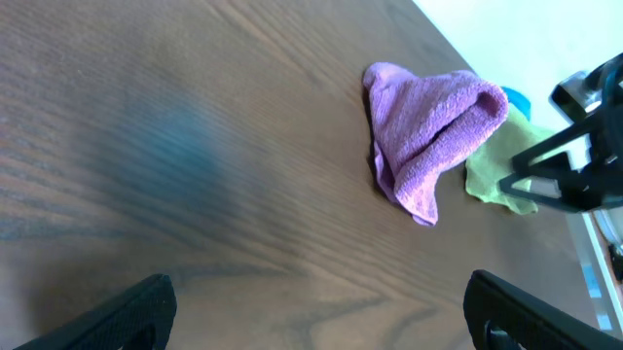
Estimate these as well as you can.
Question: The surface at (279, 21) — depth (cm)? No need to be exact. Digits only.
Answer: 30

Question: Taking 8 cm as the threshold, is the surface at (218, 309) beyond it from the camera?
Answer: yes

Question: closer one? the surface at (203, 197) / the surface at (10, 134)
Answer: surface at (10, 134)

